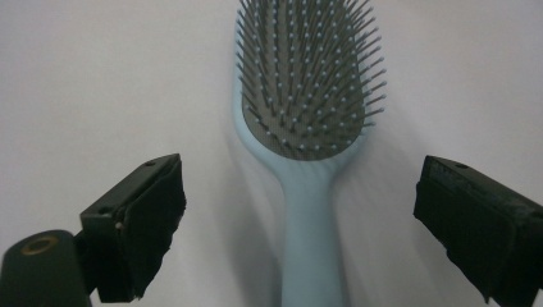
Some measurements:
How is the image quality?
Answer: The image is slightly soft and grainy, with dim, muted lighting.
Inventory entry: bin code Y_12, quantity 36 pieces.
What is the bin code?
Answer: Y_12
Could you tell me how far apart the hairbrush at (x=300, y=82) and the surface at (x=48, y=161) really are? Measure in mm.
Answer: 134
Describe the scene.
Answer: A light blue hairbrush with a dark grey bristle pad lies on a plain pale surface, its handle running off the bottom of the photo. Black gripper fingers reach in from the left and right edges, on either side of the handle.
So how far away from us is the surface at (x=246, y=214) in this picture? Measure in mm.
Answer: 140
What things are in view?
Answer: A hairbrush, black gripper fingers, a pale surface
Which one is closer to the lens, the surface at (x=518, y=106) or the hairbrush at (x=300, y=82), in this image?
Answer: hairbrush at (x=300, y=82)
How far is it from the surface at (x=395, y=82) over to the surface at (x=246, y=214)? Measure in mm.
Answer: 118
